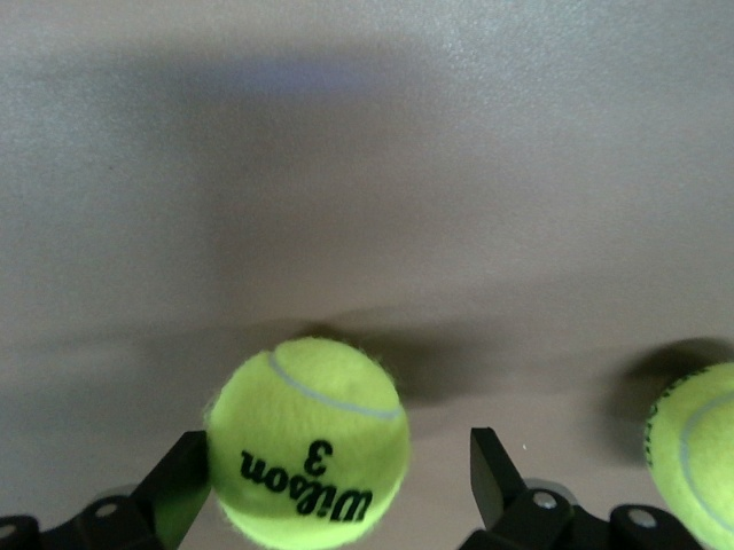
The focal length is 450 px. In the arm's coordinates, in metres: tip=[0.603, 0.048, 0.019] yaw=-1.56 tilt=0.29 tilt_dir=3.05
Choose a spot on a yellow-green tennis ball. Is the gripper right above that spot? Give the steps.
Yellow-green tennis ball: pixel (311, 448)
Spot straight below the gripper: (340, 438)
Offset right in the picture ≈ -0.004 m
Offset up in the picture ≈ 0.028 m (as if seen from straight overhead; perspective puts the point's pixel below the landing spot)
Picture right, in the arm's axes = (cos(yaw), sin(yaw)) = (cos(-1.56), sin(-1.56)) = (0.011, -1.000)
Picture up, in the arm's axes = (-sin(yaw), cos(yaw)) = (1.000, 0.011)
Move = offset right · picture right + offset up · picture up = -0.004 · (0.011, -1.000) + 0.028 · (1.000, 0.011) = (0.028, 0.004) m
New position = tip + move = (0.603, 0.048) + (0.028, 0.004) = (0.631, 0.052) m
Distance to move = √(0.028² + 0.004²) = 0.028 m
Lined up (within 0.02 m)? 0.028 ≥ 0.02, so no
